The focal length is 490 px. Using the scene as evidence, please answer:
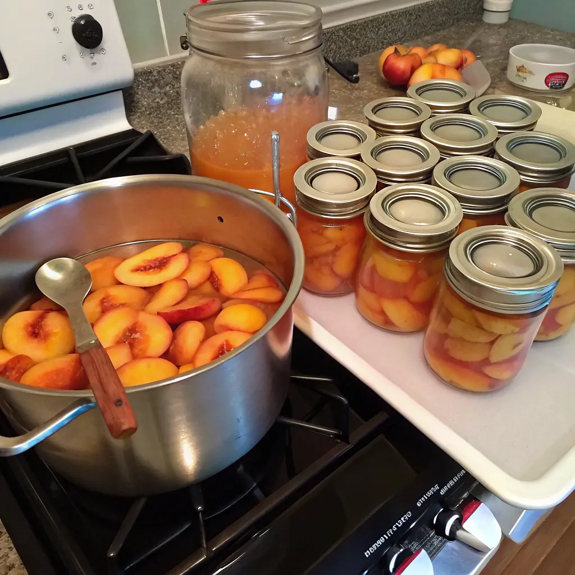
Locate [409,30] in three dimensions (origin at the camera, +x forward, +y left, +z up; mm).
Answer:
(1278, -318, 671)

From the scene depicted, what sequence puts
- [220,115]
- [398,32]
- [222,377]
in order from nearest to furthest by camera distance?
1. [222,377]
2. [220,115]
3. [398,32]

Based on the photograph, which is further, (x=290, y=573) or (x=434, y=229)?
(x=434, y=229)

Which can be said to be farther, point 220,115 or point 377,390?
point 220,115

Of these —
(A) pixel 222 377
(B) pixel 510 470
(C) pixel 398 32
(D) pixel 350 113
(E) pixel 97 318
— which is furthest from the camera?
(C) pixel 398 32

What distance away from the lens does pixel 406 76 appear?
3.35ft

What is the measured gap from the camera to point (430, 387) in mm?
508

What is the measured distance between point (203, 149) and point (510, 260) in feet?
1.41

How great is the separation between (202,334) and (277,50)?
37cm

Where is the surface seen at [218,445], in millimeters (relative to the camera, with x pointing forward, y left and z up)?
(402, 57, -130)

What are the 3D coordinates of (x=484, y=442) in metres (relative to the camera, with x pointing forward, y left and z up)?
(0.46, -0.18, -0.14)

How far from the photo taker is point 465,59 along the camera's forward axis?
41.8 inches

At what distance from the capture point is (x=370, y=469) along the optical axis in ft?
1.49

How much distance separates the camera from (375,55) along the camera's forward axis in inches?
48.3

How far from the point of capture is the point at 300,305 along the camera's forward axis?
0.61m

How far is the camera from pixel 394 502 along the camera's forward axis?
435 mm

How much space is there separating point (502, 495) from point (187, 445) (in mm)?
263

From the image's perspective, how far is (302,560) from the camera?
1.30 feet

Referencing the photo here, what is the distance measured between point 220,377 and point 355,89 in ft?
2.93

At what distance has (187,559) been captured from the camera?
1.29 ft

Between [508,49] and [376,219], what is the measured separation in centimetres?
105

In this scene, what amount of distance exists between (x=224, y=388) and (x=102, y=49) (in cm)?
64

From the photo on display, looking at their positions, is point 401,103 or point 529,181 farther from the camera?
point 401,103
